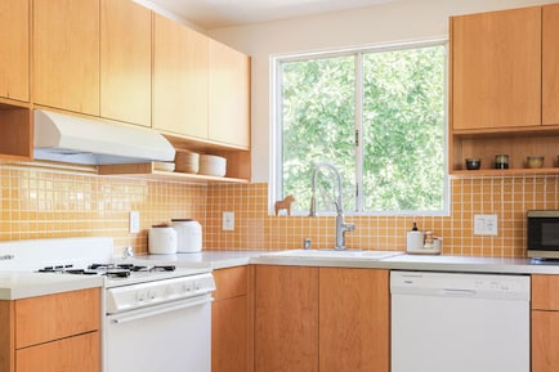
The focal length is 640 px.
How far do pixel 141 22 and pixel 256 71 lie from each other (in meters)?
1.23

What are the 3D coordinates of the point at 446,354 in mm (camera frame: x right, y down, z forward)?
(800, 811, 3078)

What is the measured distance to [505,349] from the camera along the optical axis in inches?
117

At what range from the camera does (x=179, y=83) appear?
349 cm

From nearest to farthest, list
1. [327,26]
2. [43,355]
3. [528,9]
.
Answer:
[43,355], [528,9], [327,26]

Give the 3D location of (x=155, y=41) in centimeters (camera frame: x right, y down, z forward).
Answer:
(-64, -74, 330)

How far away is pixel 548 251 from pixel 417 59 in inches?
56.0

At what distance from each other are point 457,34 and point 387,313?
1485 mm

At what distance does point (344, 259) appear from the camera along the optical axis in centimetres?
331

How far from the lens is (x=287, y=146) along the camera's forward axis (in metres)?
4.29

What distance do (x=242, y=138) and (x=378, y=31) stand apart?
1065 mm

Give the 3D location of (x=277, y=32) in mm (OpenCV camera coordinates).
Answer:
(-14, -1002, 4251)

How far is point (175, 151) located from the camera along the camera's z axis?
3531 mm

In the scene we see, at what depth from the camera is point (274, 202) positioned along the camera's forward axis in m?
4.21

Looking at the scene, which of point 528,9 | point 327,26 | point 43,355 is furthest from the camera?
point 327,26

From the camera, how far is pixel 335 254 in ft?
12.2

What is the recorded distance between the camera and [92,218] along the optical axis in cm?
336

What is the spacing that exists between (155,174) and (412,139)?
1.60 metres

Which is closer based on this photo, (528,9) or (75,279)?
(75,279)

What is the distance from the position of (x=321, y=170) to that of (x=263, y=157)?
0.39 meters

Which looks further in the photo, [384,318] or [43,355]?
[384,318]

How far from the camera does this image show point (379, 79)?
4.04 metres

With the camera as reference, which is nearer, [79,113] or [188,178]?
[79,113]
